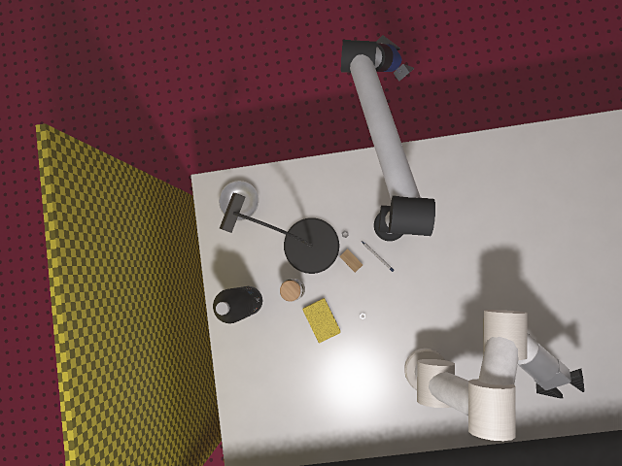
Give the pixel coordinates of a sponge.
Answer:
(322, 320)

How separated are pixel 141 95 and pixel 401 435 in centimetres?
175.4

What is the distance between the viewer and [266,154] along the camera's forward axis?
2127mm

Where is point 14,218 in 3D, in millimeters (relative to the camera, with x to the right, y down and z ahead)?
(-1325, -63, 2191)

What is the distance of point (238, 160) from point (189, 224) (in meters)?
0.45

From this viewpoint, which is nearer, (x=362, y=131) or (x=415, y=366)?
(x=415, y=366)

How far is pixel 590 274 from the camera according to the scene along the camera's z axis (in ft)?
4.63

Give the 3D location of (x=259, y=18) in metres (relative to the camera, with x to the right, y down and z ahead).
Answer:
(-0.231, -0.951, 2.177)

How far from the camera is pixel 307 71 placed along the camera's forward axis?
2.14 meters

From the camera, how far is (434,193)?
146.2 cm

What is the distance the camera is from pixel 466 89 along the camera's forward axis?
6.835ft

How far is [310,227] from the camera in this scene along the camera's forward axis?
1464mm

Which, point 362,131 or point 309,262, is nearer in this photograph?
point 309,262

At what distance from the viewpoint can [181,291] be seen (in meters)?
1.63

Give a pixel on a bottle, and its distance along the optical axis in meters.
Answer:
(237, 304), 1.217 meters

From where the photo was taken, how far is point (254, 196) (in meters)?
1.49

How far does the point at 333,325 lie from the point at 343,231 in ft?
0.91

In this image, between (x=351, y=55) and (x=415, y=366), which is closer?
(x=351, y=55)

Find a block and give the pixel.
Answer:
[351,260]

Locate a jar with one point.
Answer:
[292, 289]

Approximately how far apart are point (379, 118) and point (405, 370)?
0.74m
